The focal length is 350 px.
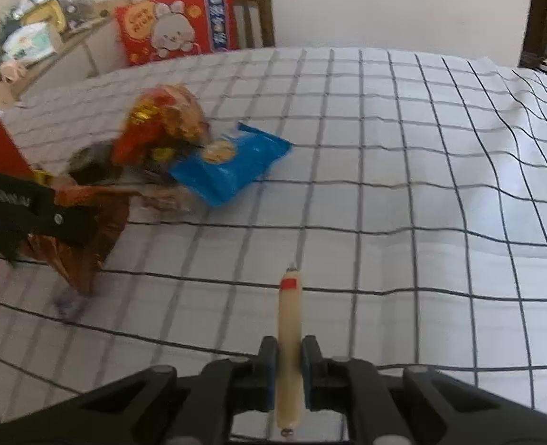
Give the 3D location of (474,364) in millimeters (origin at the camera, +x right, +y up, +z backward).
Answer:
(112, -77, -163)

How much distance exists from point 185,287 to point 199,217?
61mm

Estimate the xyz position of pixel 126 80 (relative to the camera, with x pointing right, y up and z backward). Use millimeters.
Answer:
(-228, 225, -487)

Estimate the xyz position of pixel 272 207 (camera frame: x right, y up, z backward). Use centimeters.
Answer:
(-0.1, 1.1, -26.1)

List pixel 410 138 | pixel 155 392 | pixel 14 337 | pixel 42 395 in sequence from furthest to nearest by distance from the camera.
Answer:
pixel 410 138
pixel 14 337
pixel 42 395
pixel 155 392

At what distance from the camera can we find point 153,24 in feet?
2.86

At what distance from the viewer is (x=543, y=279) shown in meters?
0.19

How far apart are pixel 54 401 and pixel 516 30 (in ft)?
4.46

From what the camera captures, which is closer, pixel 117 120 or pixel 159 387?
pixel 159 387

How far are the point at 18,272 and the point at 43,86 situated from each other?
610mm

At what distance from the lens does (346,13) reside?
931 millimetres

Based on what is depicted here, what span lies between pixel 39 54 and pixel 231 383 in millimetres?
956

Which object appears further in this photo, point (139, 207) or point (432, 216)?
point (139, 207)

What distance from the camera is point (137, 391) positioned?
0.07 m

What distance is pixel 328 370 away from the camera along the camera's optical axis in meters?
0.09

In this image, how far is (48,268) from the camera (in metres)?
0.26

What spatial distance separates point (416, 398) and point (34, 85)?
86.8cm

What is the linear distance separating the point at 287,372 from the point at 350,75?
36.4cm

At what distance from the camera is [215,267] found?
233 mm

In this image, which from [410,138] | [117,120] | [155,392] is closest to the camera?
[155,392]

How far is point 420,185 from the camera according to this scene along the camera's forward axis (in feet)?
0.83

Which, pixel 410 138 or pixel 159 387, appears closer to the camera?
pixel 159 387

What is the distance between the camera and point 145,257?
0.25 metres
